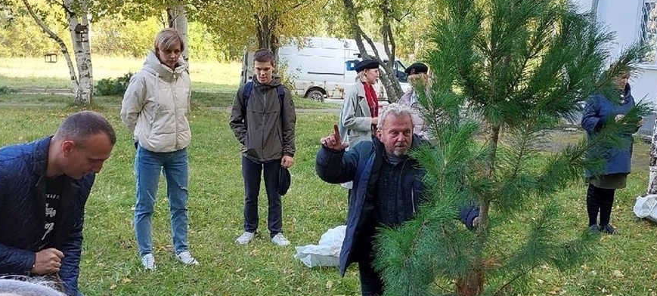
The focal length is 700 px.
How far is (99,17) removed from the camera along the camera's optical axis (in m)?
15.5

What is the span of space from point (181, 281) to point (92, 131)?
233 cm

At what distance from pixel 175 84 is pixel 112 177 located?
3.94 m

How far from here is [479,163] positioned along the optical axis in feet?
8.28

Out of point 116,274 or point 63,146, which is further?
point 116,274

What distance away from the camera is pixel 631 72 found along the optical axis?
2.51 meters

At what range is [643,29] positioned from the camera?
14352 millimetres

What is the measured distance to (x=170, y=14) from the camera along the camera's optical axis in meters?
16.9

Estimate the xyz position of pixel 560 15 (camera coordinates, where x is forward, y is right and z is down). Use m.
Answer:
(2.43, 0.82, -0.47)

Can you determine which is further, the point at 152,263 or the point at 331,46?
the point at 331,46

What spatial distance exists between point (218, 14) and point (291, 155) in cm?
1054

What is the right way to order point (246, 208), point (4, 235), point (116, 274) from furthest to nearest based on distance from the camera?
point (246, 208) → point (116, 274) → point (4, 235)

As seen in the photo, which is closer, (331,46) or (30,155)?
(30,155)

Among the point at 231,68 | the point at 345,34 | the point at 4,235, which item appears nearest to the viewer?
the point at 4,235

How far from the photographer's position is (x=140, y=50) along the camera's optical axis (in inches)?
1645

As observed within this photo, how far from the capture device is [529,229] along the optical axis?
8.49 ft

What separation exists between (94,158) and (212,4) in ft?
43.1

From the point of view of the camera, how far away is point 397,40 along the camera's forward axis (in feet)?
44.4

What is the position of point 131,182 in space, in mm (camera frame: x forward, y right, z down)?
(8632, -2394, 423)

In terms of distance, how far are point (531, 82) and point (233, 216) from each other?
5.07 m

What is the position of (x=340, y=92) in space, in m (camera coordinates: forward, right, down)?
(26.89, 0.48, -2.13)

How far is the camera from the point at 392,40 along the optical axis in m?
11.9

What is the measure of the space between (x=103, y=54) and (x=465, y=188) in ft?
146
